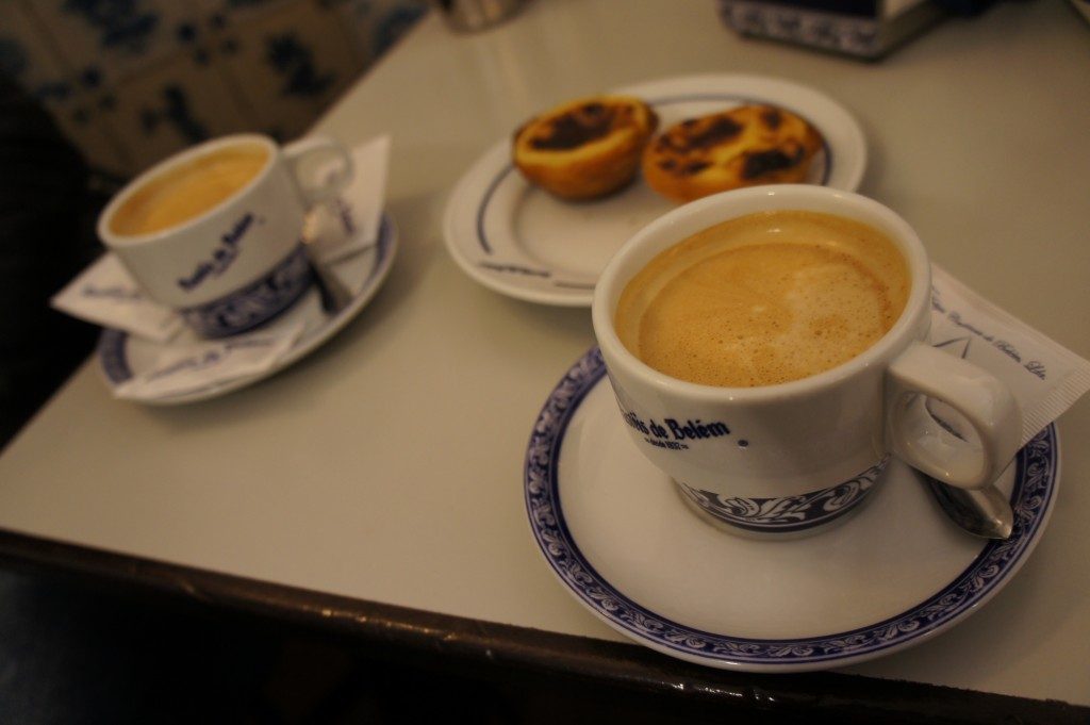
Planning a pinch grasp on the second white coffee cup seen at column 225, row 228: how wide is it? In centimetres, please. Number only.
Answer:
8.1
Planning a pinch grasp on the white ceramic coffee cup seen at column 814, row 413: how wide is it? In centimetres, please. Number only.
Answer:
9.5
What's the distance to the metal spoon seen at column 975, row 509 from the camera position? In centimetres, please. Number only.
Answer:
32.0
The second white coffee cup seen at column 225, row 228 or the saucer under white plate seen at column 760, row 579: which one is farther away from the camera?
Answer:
second white coffee cup
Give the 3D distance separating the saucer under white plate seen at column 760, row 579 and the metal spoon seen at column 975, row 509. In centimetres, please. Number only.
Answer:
6.2
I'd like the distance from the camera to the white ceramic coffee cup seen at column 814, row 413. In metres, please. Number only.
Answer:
0.304
